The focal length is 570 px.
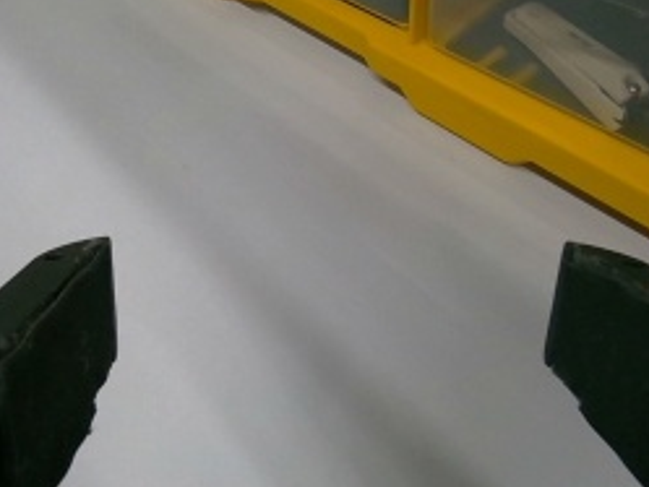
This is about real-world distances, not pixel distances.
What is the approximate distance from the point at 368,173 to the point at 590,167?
0.259ft

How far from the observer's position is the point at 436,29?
0.748 ft

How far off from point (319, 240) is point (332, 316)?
3.2 centimetres

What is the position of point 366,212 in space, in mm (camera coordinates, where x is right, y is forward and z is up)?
(16, 221, 12)

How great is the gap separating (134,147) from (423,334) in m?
0.15

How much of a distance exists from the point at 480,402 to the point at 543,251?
0.198 feet

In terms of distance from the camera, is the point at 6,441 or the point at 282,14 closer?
the point at 6,441

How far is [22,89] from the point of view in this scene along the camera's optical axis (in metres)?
0.29

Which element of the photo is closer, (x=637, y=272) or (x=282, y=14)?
(x=637, y=272)

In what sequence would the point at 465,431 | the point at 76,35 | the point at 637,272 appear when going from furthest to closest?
1. the point at 76,35
2. the point at 465,431
3. the point at 637,272

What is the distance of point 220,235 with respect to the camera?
8.72 inches

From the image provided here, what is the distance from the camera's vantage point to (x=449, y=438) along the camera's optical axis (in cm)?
17.2

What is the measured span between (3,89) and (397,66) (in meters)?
0.21

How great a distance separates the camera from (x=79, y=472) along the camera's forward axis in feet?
0.57

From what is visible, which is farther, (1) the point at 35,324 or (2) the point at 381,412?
(2) the point at 381,412

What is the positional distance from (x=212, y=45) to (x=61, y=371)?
0.819 ft

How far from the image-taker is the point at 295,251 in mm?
214

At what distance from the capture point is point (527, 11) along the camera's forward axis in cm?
19.3

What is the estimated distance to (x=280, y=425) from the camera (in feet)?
0.58

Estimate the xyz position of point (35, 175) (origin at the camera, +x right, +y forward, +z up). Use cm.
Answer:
(-13.5, 25.1, 3.1)

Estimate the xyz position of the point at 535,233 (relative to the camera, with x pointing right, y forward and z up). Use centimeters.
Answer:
(7.5, 20.9, 0.4)

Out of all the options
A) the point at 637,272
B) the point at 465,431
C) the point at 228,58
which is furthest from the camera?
the point at 228,58

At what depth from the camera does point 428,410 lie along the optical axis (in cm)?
17.7
